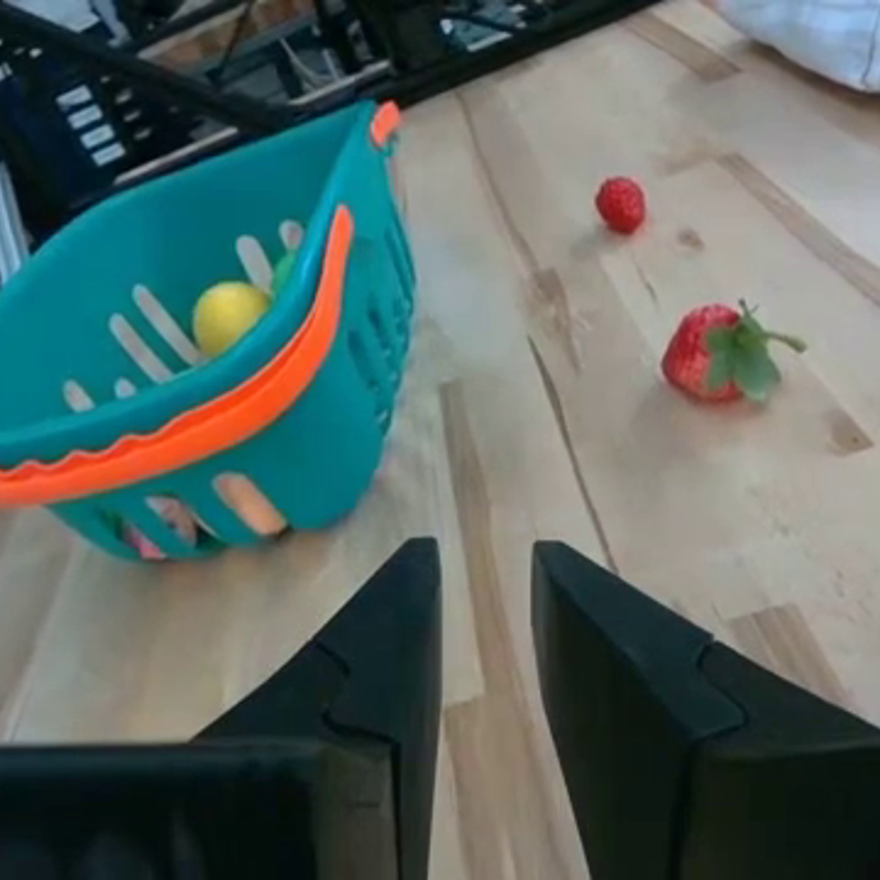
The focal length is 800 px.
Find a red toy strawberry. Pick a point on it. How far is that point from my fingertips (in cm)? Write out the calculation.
Where the fingertips would meet: at (507, 574), depth ≈ 10.9 cm
Red toy strawberry: at (717, 365), depth ≈ 26.7 cm
Forward = object depth - fingertip depth = 26.7 - 10.9 = 15.8 cm
Right of the fingertips ≈ 8.6 cm
Down from the fingertips ≈ -4.3 cm
Distance = √(forward² + right² + down²) = √(15.8² + 8.6² + (-4.3)²) = 18.5 cm
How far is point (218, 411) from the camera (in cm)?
23.5
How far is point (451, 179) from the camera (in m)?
0.524
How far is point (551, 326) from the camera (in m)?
0.355
